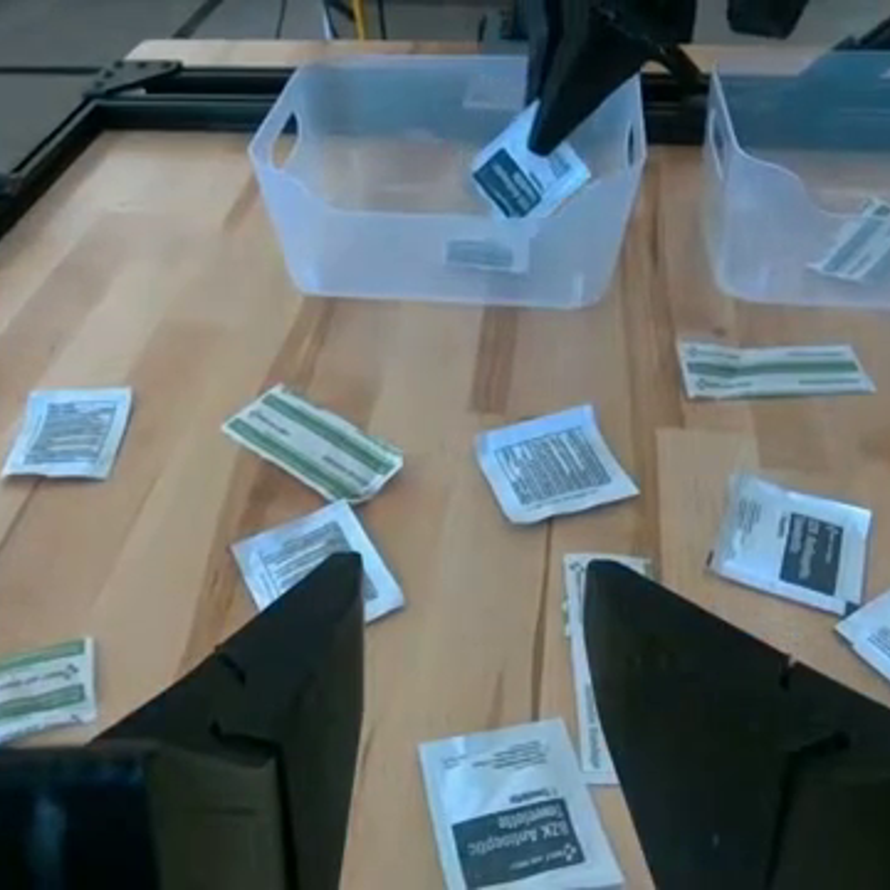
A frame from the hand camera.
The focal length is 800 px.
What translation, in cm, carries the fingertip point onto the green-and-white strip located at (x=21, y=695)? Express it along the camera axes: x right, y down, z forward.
(-15.1, 6.9, 17.9)
